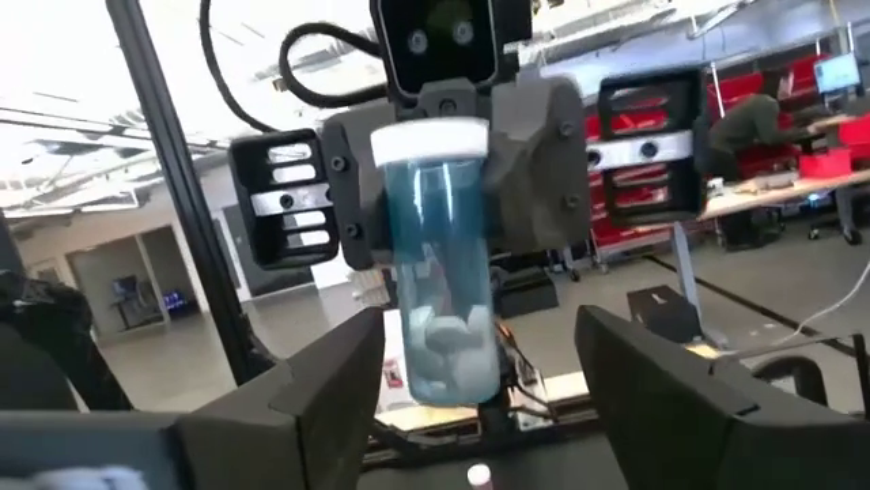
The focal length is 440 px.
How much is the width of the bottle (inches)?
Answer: 0.9 inches
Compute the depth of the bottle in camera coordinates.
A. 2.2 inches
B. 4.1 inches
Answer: B
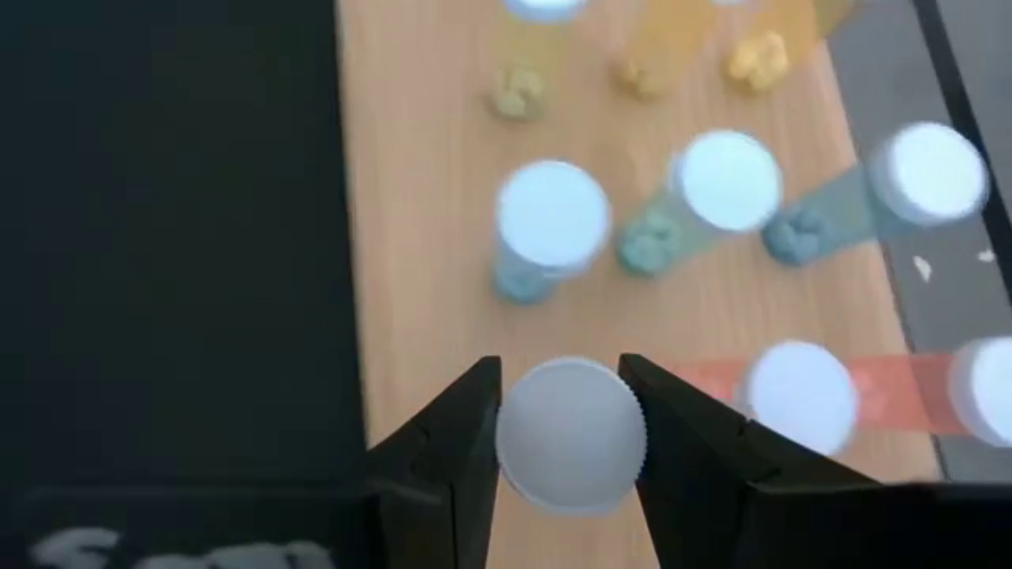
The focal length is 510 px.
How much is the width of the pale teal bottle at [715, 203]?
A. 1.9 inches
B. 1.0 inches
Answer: B
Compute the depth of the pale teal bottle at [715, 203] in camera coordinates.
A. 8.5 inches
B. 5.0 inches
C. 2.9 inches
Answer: B
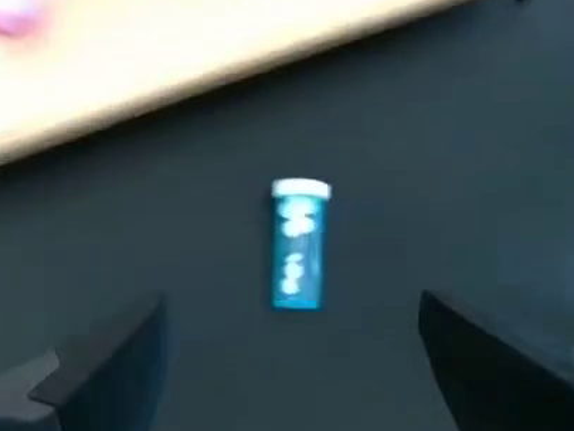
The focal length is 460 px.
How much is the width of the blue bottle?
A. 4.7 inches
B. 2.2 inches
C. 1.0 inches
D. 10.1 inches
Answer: C
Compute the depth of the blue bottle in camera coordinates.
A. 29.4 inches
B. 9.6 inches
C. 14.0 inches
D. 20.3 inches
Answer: B
